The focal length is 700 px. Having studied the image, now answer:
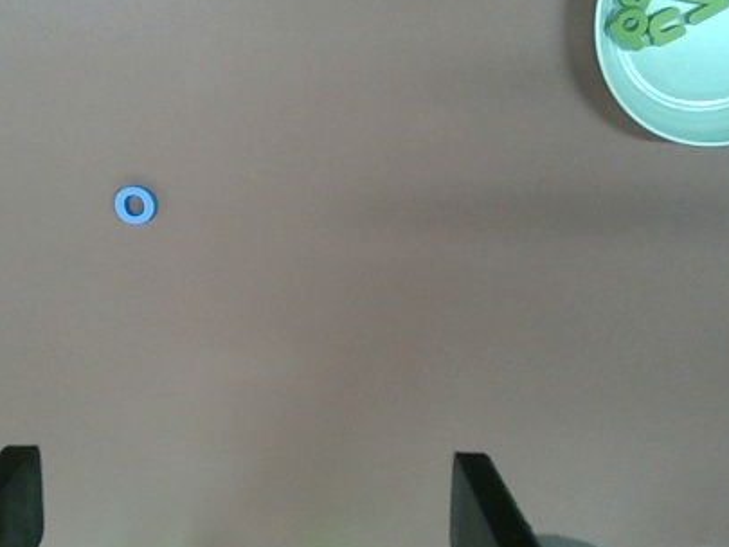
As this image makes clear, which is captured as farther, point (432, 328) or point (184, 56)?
point (432, 328)

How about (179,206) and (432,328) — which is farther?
(432,328)

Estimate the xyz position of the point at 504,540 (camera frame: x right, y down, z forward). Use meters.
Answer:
(0.023, 0.044, 0.123)

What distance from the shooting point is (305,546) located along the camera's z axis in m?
0.706

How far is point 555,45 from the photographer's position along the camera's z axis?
539 mm

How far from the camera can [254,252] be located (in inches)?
23.04

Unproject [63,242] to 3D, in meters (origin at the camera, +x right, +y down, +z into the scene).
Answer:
(-0.255, -0.026, 0.569)

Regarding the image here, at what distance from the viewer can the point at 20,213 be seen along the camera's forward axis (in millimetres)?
557

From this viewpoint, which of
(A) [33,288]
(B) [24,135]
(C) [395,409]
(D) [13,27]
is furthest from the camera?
(C) [395,409]

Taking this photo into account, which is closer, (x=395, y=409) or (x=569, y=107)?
(x=569, y=107)

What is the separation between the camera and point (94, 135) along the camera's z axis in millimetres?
537

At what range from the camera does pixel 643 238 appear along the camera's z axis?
0.605 m

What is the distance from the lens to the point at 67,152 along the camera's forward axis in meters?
0.541

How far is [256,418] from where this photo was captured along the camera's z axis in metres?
0.647

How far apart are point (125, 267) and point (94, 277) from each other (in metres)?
0.029

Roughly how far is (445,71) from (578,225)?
172mm

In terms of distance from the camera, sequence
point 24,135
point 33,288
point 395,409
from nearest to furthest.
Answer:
point 24,135, point 33,288, point 395,409

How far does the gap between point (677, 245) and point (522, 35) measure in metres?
0.224

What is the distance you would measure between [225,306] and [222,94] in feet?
0.602

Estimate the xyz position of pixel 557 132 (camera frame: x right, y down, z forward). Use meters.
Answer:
(0.152, -0.113, 0.565)

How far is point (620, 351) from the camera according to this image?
645mm

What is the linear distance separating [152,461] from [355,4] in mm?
452

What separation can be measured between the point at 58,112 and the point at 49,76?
29 millimetres
